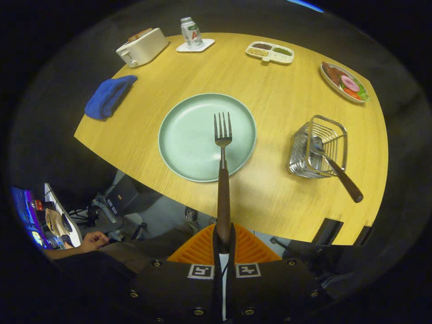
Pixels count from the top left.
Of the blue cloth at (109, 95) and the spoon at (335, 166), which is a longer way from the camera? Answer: blue cloth
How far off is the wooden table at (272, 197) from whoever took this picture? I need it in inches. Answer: 10.8
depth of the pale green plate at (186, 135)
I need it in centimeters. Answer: 32.6
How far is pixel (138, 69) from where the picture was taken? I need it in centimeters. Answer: 43.2
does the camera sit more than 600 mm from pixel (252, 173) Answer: No
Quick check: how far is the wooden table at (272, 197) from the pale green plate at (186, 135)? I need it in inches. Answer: 9.5
